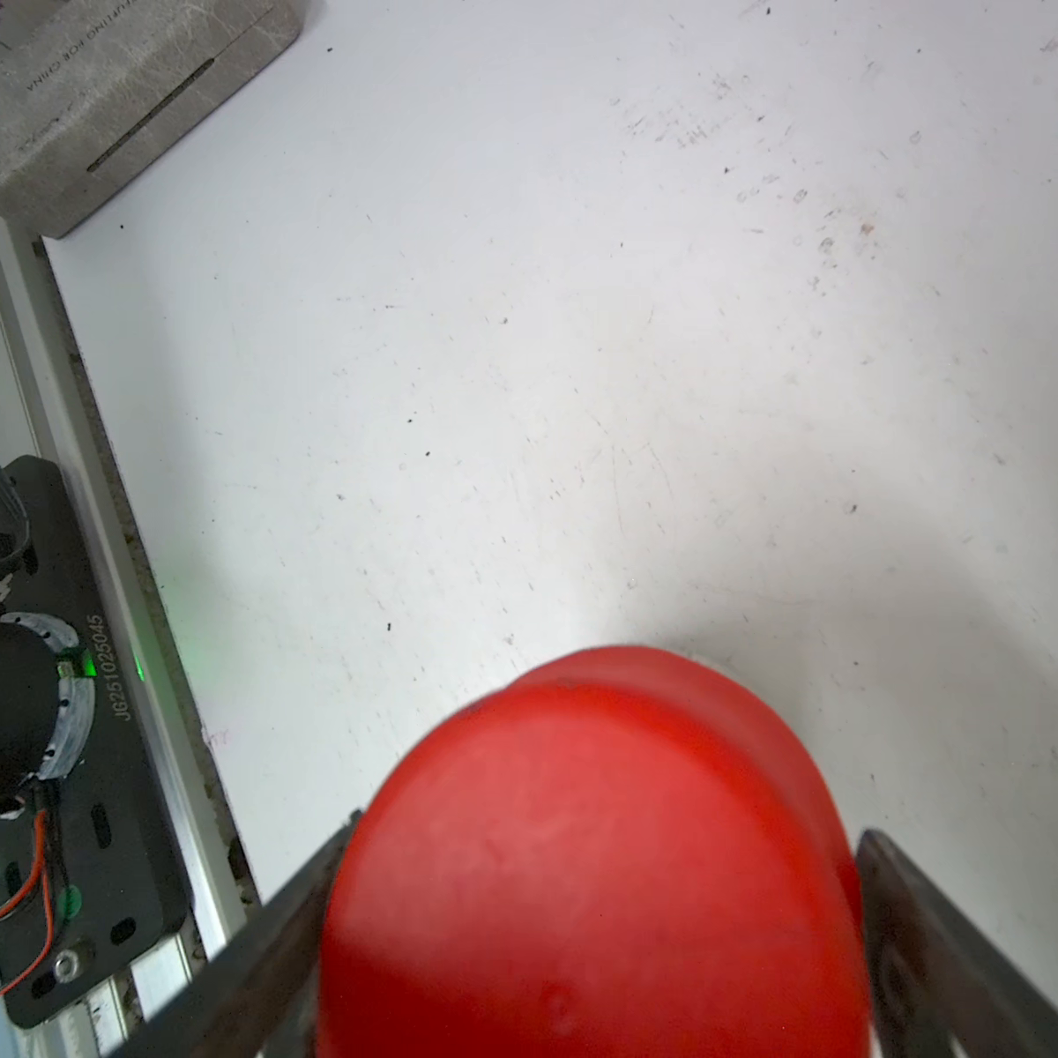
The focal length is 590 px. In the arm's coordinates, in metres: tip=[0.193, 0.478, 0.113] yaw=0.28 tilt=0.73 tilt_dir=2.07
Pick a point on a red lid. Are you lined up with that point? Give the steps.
Red lid: pixel (595, 887)
Spot straight below the gripper: (608, 864)
Error right in the picture: about 0.005 m (as if seen from straight overhead; perspective puts the point's pixel left of the landing spot)
Error up in the picture: about 0.005 m (as if seen from straight overhead; perspective puts the point's pixel below the landing spot)
Picture right, in the arm's axes = (cos(yaw), sin(yaw)) = (cos(0.28), sin(0.28)) = (0.961, 0.276)
Picture up, in the arm's axes = (-sin(yaw), cos(yaw)) = (-0.276, 0.961)
Move = error right * picture right + error up * picture up = 0.005 * (0.961, 0.276) + 0.005 * (-0.276, 0.961) = (0.003, 0.006) m
Target = tip + move = (0.193, 0.478) + (0.003, 0.006) = (0.196, 0.484) m
Length of the move = sqrt(0.003^2 + 0.006^2) = 0.007 m
Lined up (within 0.02 m)? 0.007 < 0.02, so yes
